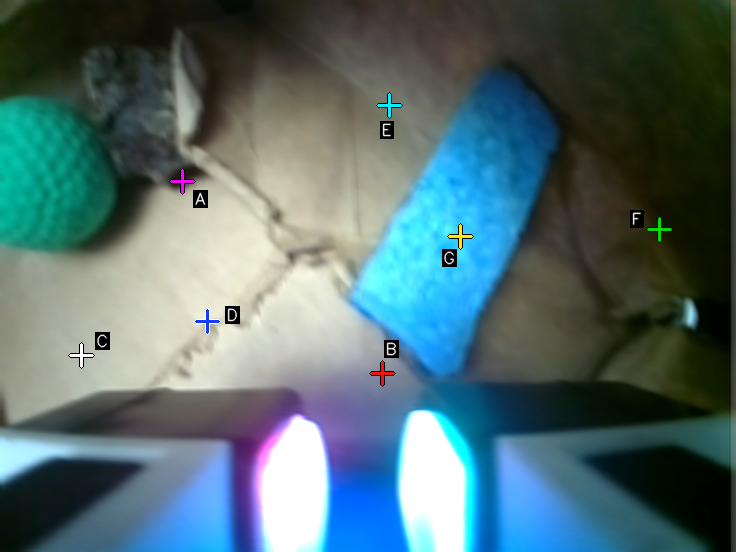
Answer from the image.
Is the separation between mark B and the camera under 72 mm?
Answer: No.
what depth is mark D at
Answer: Roughly 112 mm.
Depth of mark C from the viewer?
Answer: Roughly 111 mm.
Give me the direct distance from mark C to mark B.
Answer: I get 91 mm.
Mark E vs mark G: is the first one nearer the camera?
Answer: No.
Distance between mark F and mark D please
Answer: Around 127 mm, point to point.
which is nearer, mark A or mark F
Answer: Mark F is nearer the lens.
